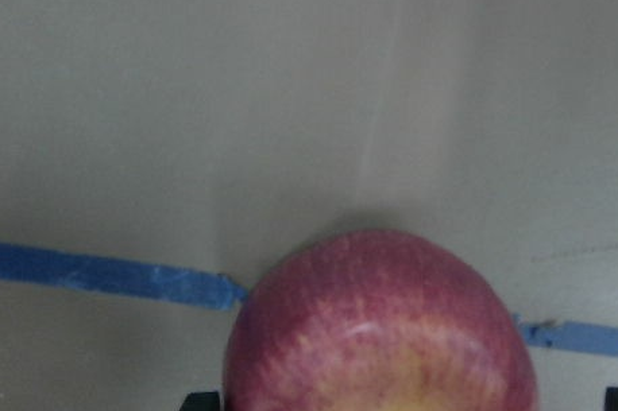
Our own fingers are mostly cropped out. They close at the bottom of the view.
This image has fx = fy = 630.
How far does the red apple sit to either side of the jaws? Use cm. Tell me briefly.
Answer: 0.8 centimeters to the left or so.
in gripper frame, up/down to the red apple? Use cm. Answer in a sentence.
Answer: Go 2.1 centimeters up.
